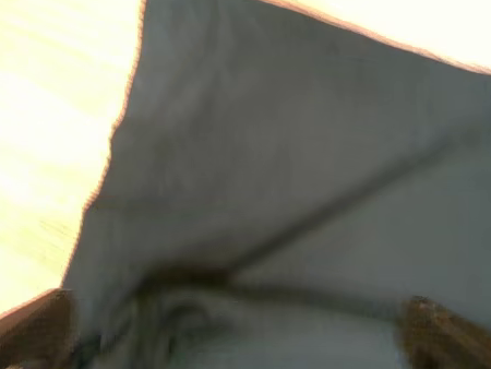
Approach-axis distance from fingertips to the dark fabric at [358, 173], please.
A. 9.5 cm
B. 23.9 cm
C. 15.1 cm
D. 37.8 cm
C.
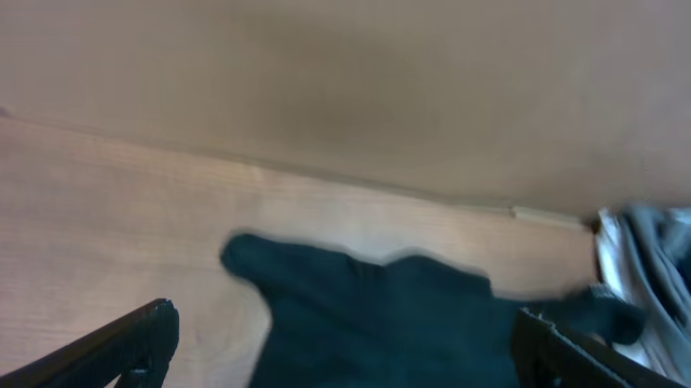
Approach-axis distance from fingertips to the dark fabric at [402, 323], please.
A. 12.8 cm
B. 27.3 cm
B.
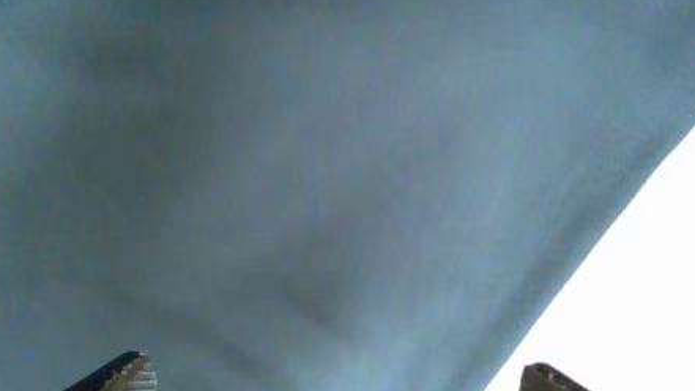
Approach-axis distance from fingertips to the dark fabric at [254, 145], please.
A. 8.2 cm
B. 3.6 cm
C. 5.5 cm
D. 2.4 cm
A.
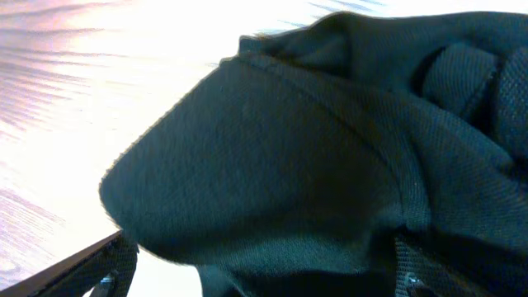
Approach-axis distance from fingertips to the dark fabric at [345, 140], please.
1.4 cm
